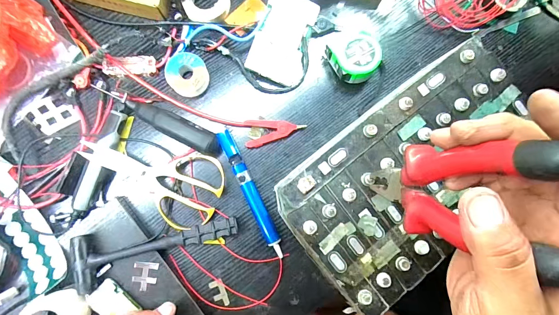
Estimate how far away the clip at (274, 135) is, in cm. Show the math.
Edges: (245, 146), (307, 125)
True span ≈ 9.1 cm
Apparent span = √((307 - 245)² + (146 - 125)²) = 65 px
Focal length ≈ 300 px
Distance = focal length × true span / apparent span = 300 × 9.1 / 65 = 42.0 cm
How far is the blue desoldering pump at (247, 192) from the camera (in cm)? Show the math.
Edges: (222, 132), (282, 258)
True span ≈ 19.2 cm
Apparent span = √((282 - 222)² + (258 - 132)²) = 140 px
Distance = focal length × true span / apparent span = 300 × 19.2 / 140 = 41.1 cm
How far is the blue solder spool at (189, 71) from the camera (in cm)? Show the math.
Edges: (187, 51), (187, 97)
True span ≈ 6.3 cm
Apparent span = 97 - 51 = 46 px
Distance = focal length × true span / apparent span = 300 × 6.3 / 46 = 41.1 cm
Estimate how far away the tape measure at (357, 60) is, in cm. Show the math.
Edges: (325, 57), (382, 57)
True span ≈ 8.1 cm
Apparent span = 382 - 325 = 57 px
Distance = focal length × true span / apparent span = 300 × 8.1 / 57 = 42.6 cm
